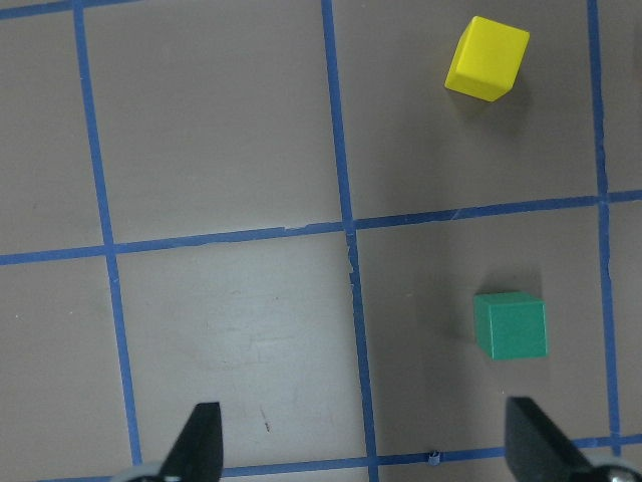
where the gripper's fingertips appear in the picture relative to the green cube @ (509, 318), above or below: Below
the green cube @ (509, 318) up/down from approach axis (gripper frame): Down 0.036 m
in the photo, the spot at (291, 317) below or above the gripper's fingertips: Above
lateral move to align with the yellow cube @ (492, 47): Right 0.126 m
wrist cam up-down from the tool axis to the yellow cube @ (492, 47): Up 0.193 m
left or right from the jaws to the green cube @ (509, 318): Right
